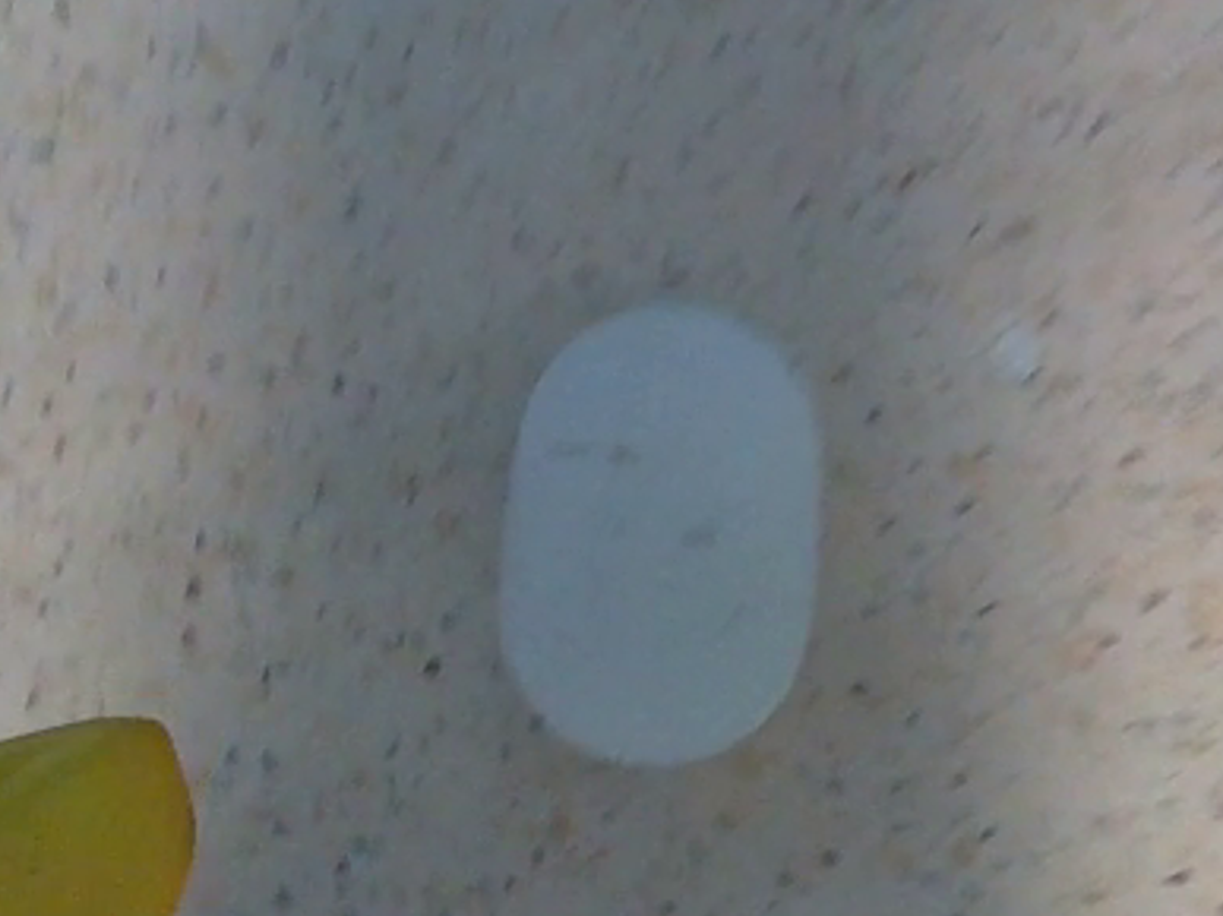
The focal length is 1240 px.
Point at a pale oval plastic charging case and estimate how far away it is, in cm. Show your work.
Position in the image: (665, 488)
Endpoints: (644, 764), (677, 304)
Span in pixels = √((677 − 644)² + (764 − 304)²) = 461 px
True span ≈ 5.9 cm
Distance = focal length × true span ÷ span in pixels = 1240 × 5.9 ÷ 461 = 15.9 cm
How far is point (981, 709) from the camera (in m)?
0.174
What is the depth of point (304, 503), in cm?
18.5
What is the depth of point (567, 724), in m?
0.153
